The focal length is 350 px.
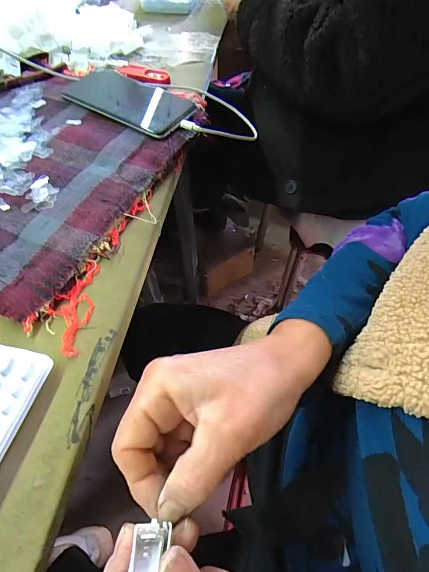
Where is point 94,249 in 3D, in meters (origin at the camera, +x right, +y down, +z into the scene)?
(-0.106, -0.032, 0.307)

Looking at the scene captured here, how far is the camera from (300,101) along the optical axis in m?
0.513

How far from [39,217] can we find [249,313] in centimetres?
88.6

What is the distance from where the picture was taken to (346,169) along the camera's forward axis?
1.980 ft

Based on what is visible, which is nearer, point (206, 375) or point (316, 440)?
point (206, 375)

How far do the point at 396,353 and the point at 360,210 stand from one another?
53.8 centimetres

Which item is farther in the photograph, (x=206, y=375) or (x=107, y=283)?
(x=107, y=283)

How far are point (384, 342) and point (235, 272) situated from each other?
3.359 feet

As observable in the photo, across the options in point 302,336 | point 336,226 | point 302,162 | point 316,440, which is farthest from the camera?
point 336,226

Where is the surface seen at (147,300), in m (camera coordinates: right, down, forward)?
(-0.188, 0.041, 0.985)

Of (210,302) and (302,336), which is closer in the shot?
(302,336)

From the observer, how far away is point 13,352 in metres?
0.249

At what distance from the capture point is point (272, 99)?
0.617 m

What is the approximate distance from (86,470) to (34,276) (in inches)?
31.75

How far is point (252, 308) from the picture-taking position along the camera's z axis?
1159 millimetres

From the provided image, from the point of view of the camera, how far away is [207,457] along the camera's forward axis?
0.536 feet

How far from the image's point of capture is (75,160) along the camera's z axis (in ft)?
1.208

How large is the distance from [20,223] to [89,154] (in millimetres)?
109

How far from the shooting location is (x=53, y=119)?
411 mm

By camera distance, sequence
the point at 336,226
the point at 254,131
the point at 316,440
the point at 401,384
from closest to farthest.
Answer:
1. the point at 401,384
2. the point at 316,440
3. the point at 254,131
4. the point at 336,226

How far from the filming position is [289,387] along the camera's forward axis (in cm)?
18.8

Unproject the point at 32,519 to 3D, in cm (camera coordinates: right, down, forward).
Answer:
(-10.6, 13.6, 20.3)

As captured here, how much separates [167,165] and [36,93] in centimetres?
22.4
